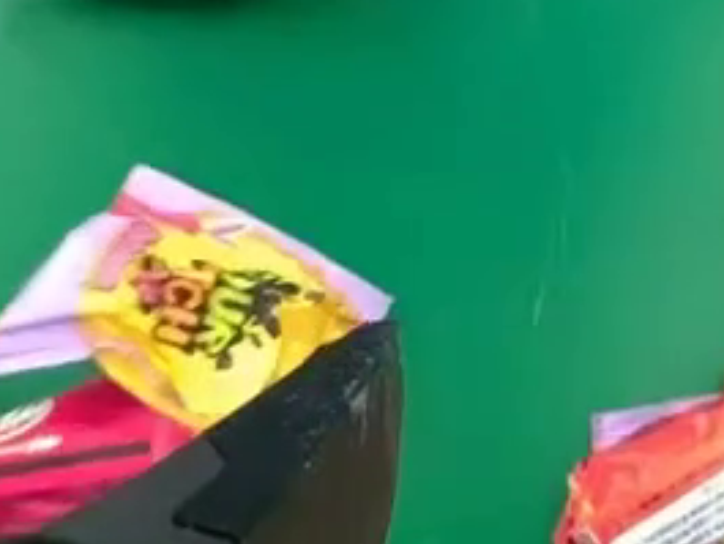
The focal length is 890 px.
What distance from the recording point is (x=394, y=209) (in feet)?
0.792

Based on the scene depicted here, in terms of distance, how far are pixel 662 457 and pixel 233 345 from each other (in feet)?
0.328

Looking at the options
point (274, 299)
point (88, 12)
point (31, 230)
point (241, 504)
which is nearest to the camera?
point (241, 504)

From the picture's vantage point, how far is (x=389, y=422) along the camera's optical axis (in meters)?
0.099

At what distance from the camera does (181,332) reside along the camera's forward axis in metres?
0.212

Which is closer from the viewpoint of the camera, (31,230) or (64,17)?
(31,230)

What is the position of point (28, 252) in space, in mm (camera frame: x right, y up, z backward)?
(-89, 6, -255)

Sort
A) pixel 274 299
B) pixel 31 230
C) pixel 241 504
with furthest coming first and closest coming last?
pixel 31 230 > pixel 274 299 > pixel 241 504

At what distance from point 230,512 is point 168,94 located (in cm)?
21.7

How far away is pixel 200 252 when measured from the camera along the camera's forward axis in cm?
22.2

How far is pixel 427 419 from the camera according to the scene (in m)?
0.221

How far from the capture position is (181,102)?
0.264 meters

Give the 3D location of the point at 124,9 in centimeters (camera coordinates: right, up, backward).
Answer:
(-7.2, 8.1, -27.9)

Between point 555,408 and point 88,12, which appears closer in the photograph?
point 555,408

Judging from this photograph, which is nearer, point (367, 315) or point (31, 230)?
point (367, 315)

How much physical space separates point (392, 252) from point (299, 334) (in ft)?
0.127

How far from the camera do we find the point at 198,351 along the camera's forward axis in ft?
0.692

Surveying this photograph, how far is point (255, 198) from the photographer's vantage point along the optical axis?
0.250 metres

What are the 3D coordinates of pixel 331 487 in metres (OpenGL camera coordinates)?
(-0.002, -0.019, -0.079)

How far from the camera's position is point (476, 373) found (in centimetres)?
22.2

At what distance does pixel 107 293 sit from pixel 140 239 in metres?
0.017

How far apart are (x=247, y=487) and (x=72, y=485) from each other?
0.159 m

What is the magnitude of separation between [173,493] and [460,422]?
156mm
